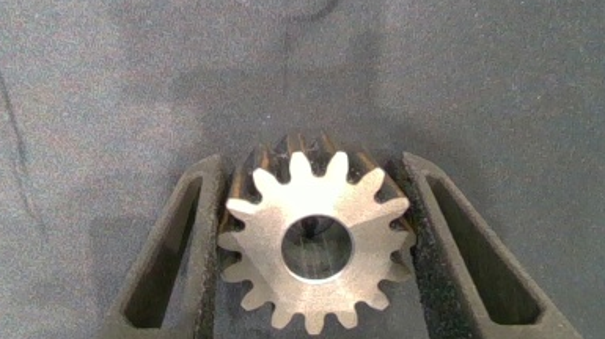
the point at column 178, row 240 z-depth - 9.5 cm.
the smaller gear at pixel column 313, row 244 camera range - 11.7 cm.
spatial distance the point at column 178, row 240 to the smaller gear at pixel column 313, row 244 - 3.5 cm.
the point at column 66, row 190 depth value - 12.8 cm.
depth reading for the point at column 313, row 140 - 12.7 cm.
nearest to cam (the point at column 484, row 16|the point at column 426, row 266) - The point at column 426, row 266.
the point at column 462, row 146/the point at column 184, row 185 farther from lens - The point at column 462, row 146.
